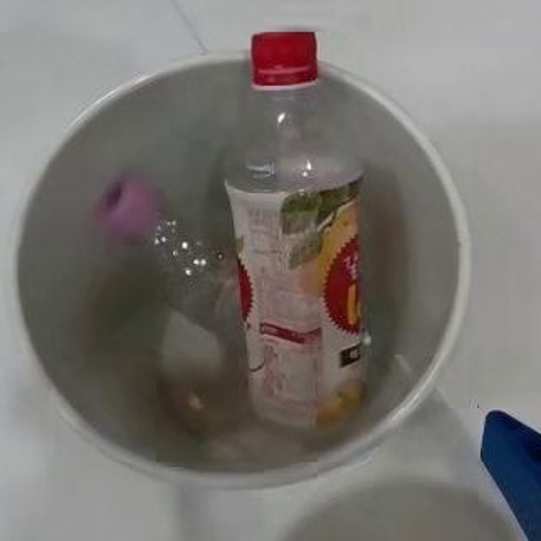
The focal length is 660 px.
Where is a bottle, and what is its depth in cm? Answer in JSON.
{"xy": [294, 204], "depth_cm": 30.6}
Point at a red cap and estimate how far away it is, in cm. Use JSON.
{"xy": [286, 57], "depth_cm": 29.7}
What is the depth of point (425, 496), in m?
0.46
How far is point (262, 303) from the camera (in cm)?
33.4
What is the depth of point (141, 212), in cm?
35.6
